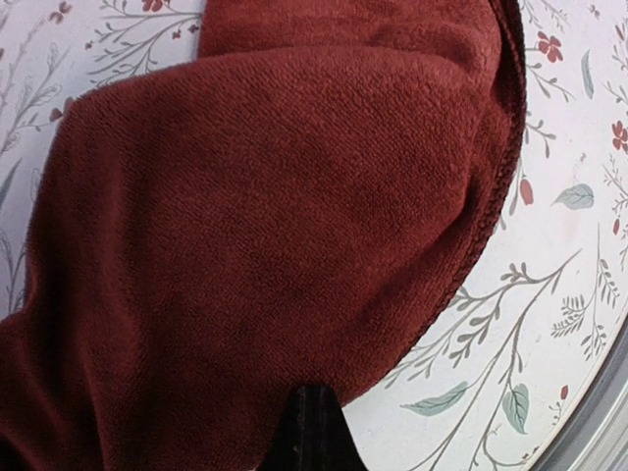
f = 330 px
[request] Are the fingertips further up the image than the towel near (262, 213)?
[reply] no
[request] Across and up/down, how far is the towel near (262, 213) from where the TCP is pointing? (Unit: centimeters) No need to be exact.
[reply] 1 centimetre to the left / 5 centimetres up
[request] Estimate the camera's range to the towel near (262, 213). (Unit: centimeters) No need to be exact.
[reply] 9 centimetres
